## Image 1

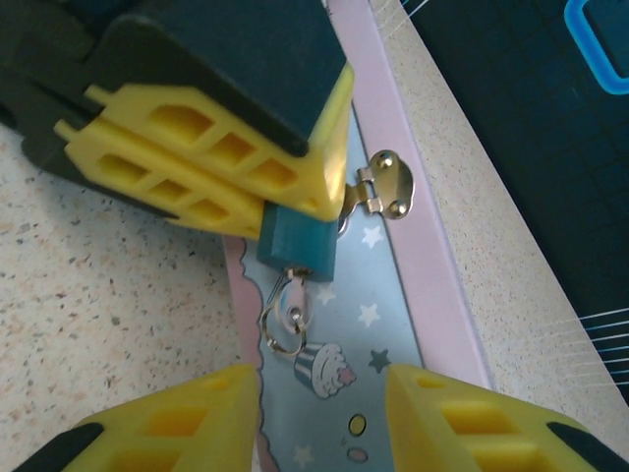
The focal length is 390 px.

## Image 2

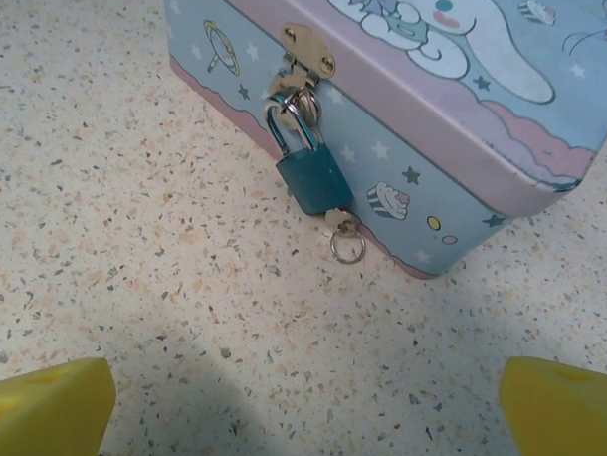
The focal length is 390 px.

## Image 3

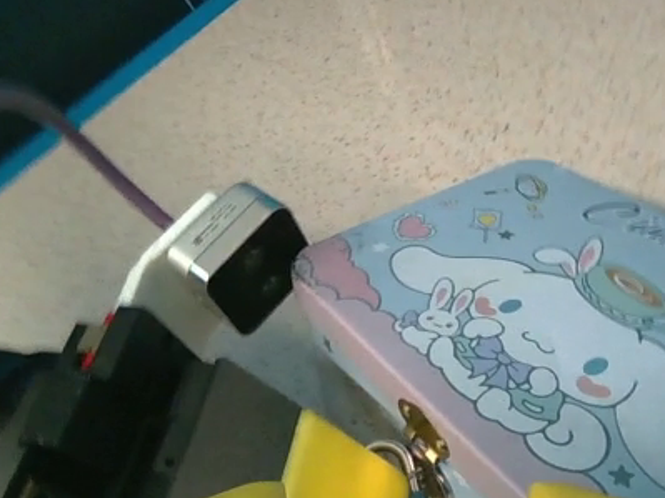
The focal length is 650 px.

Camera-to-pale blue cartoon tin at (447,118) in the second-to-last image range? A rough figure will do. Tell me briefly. Somewhere near 11 centimeters.
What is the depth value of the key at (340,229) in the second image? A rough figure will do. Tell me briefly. Somewhere near 17 centimeters.
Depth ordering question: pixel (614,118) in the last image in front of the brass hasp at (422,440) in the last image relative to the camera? no
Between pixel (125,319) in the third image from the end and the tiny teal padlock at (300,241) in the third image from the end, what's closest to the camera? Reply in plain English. Closer: the tiny teal padlock at (300,241) in the third image from the end
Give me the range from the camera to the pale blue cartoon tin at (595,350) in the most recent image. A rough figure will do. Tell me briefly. About 18 centimeters from the camera.
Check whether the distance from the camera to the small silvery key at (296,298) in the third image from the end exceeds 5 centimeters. yes
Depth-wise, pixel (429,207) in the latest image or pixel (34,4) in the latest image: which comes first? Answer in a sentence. Pixel (429,207) in the latest image is closer to the camera.
